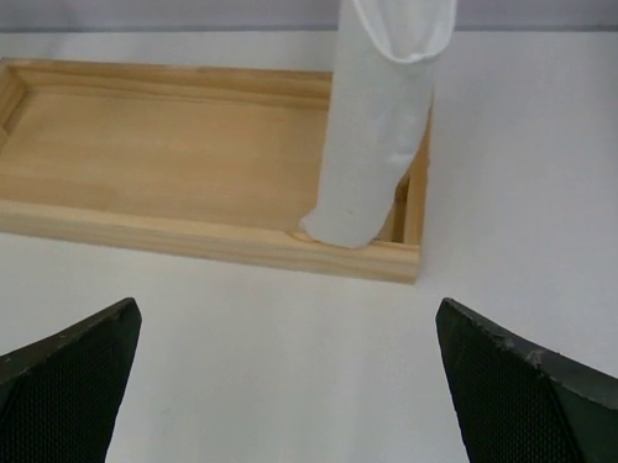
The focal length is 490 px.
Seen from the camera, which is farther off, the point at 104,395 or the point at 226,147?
The point at 226,147.
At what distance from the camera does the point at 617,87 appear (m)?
0.60 m.
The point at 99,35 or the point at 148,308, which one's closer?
The point at 148,308.
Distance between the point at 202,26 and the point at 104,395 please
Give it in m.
0.73 m.
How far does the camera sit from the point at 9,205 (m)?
0.51 m.
